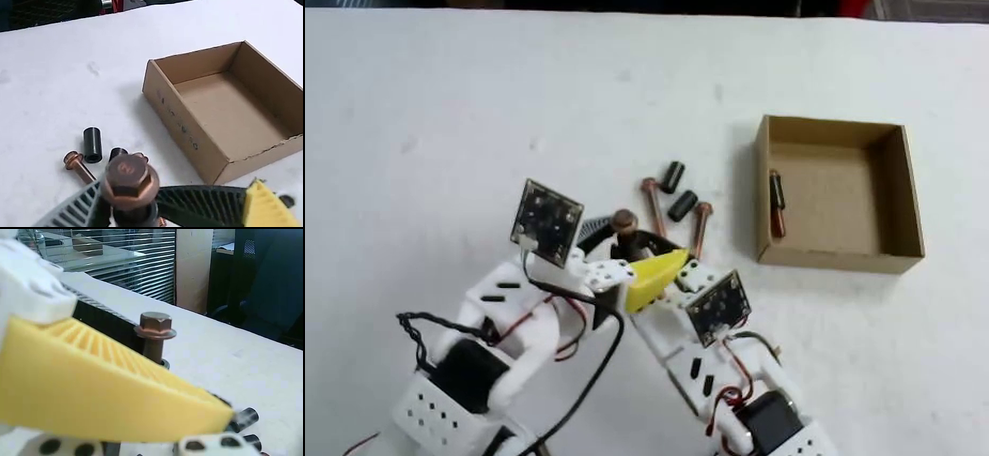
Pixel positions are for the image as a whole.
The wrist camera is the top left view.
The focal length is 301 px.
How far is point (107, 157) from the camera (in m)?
0.36
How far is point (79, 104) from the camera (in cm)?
40.7
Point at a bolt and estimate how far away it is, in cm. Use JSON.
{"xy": [128, 178], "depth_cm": 12.1}
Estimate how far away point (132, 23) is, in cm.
56.6
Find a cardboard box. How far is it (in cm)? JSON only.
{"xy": [180, 125], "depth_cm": 36.5}
